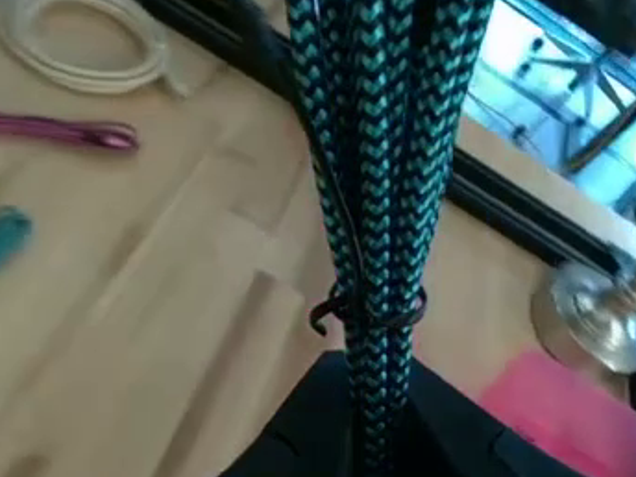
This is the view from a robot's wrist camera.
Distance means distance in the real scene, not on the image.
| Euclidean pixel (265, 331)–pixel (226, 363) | 4.3 cm |
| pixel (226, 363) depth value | 42.9 cm |
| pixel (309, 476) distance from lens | 6.2 cm |
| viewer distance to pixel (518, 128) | 276.8 cm |
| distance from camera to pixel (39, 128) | 46.4 cm |
